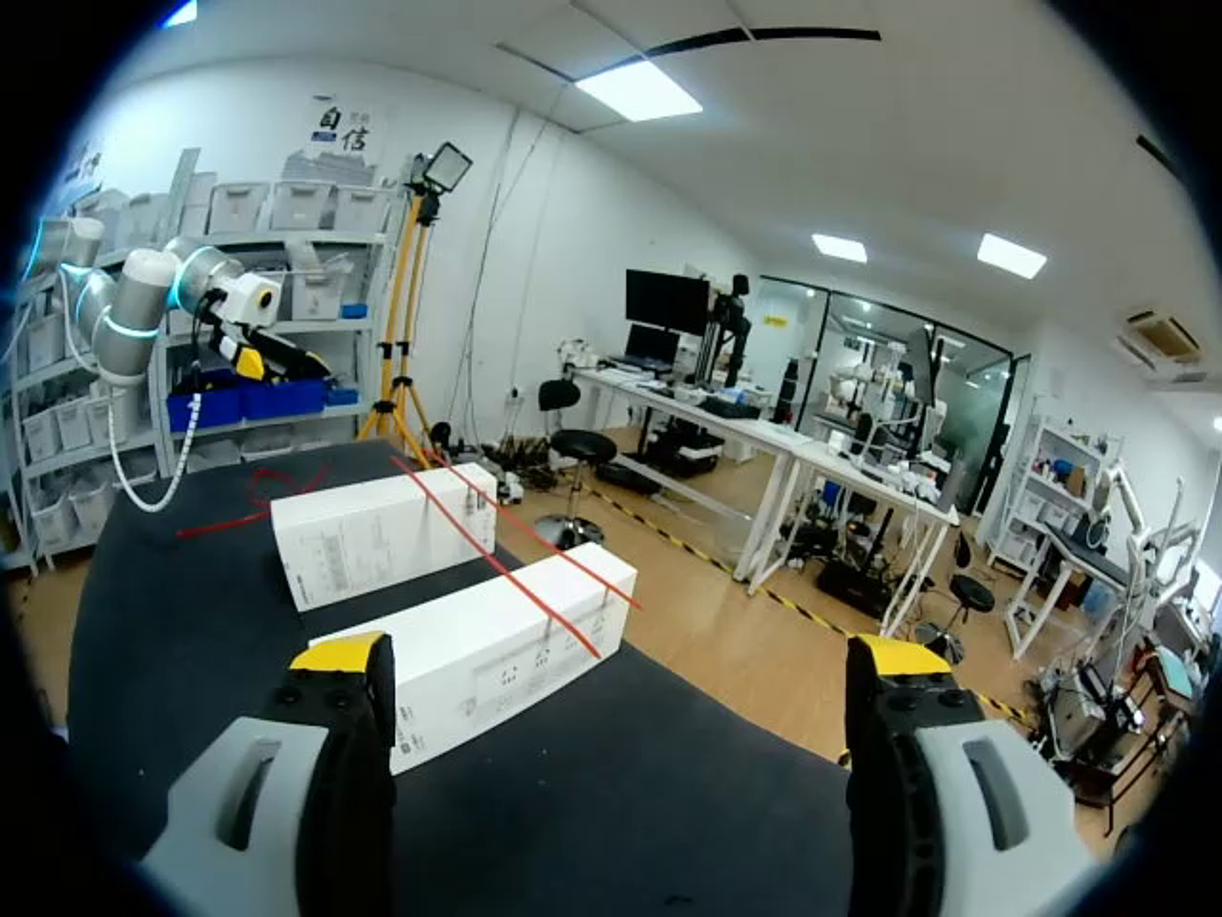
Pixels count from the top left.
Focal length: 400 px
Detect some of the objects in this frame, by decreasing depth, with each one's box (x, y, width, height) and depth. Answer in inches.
- black monitor: [626, 269, 84, 67]; 91.2 in
- black stool: [535, 378, 82, 172]; 72.5 in
- white desk: [575, 369, 235, 212]; 66.3 in
- white desk: [748, 441, 211, 195]; 60.4 in
- white storage bin: [334, 185, 56, 48]; 50.1 in
- white cardboard box: [271, 464, 225, 147]; 13.3 in
- white cardboard box: [330, 543, 306, 231]; 9.1 in

